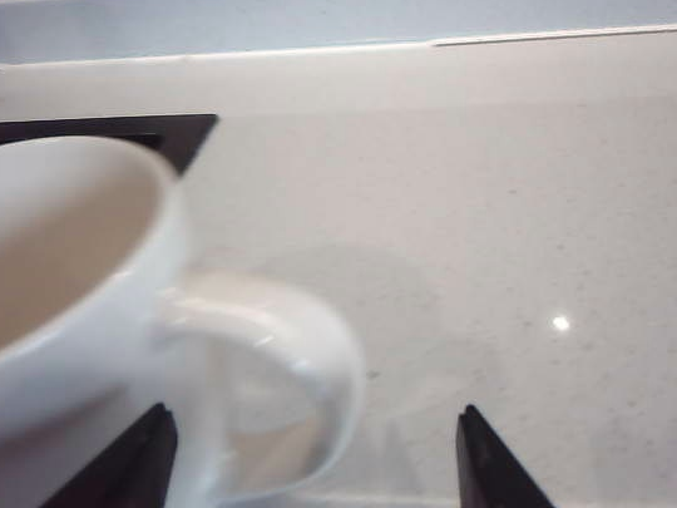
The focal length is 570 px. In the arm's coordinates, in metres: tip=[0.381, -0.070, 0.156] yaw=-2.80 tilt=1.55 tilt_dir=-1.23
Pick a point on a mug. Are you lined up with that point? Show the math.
Mug: pixel (77, 281)
Where the gripper would land if it went straight down: below the image
Offset right in the image ≈ -0.078 m
Offset up in the image ≈ 0.064 m
Image right, in the arm's axes = (cos(yaw), sin(yaw)) = (cos(-2.80), sin(-2.80)) = (-0.942, -0.335)
Image up, in the arm's axes = (-sin(yaw), cos(yaw)) = (0.335, -0.942)
Move = offset right × image right + offset up × image up = -0.078 × (-0.942, -0.335) + 0.064 × (0.335, -0.942) = (0.095, -0.034) m
Goal = tip + move = (0.381, -0.070) + (0.095, -0.034) = (0.476, -0.104) m
Distance to move = √(0.095² + (-0.034)²) = 0.101 m
Lined up (within 0.02 m)? 0.101 ≥ 0.02, so no
